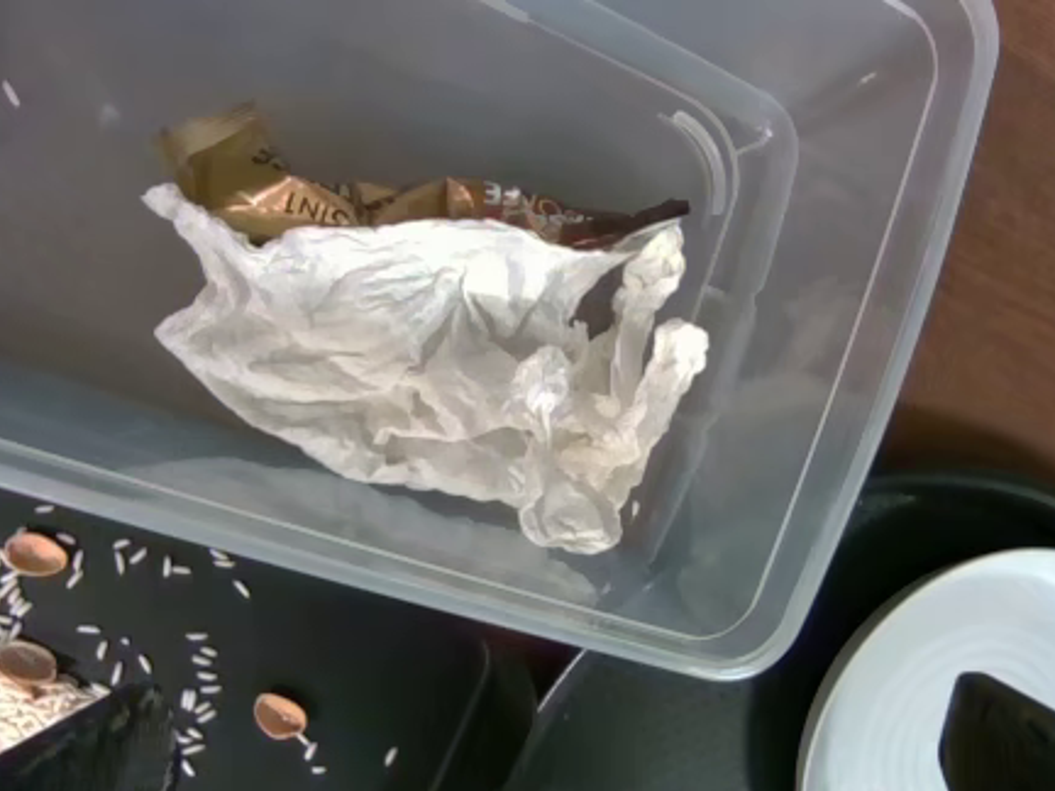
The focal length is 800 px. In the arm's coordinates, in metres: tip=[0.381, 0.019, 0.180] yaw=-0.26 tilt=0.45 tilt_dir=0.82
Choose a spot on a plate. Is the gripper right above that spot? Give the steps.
Plate: pixel (1034, 618)
Where the gripper would land: (449, 510)
Offset right in the image ≈ 0.249 m
Offset up in the image ≈ -0.056 m
Image right, in the arm's axes = (cos(yaw), sin(yaw)) = (cos(-0.26), sin(-0.26)) = (0.966, -0.257)
Image up, in the arm's axes = (-sin(yaw), cos(yaw)) = (0.257, 0.966)
Move = offset right * image right + offset up * image up = 0.249 * (0.966, -0.257) + (-0.056) * (0.257, 0.966) = (0.226, -0.118) m
Target = tip + move = (0.381, 0.019) + (0.226, -0.118) = (0.607, -0.099) m
Length of the move = sqrt(0.226^2 + (-0.118)^2) = 0.255 m
Lined up (within 0.02 m)? 0.255 >= 0.02, so no
